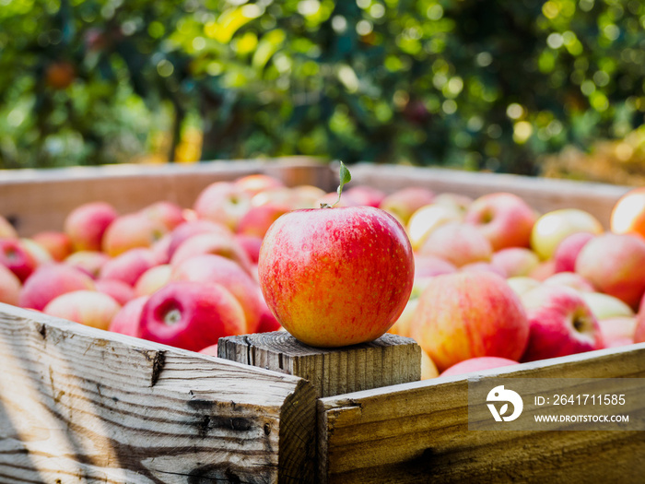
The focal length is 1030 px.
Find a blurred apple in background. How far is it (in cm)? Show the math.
Pixel: (470, 319)
Opposite edges: (415, 317), (527, 320)
Apparent span = sqrt((527 - 415)^2 + (320 - 317)^2) = 112 px
Real span ≈ 7.6 cm
Distance = focal length * real span / apparent span = 1030 * 7.6 / 112 = 69.9 cm
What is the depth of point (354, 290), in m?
0.526
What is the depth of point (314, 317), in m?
0.528
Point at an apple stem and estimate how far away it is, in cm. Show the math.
Pixel: (343, 181)
Opposite edges: (329, 207), (346, 167)
Apparent span = sqrt((346 - 329)^2 + (207 - 167)^2) = 43 px
Real span ≈ 2.4 cm
Distance = focal length * real span / apparent span = 1030 * 2.4 / 43 = 57.5 cm
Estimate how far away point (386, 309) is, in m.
0.538
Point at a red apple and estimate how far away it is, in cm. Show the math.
Pixel: (335, 273)
Opposite edges: (260, 277), (413, 271)
Apparent span = sqrt((413 - 260)^2 + (277 - 271)^2) = 153 px
Real span ≈ 7.9 cm
Distance = focal length * real span / apparent span = 1030 * 7.9 / 153 = 53.2 cm
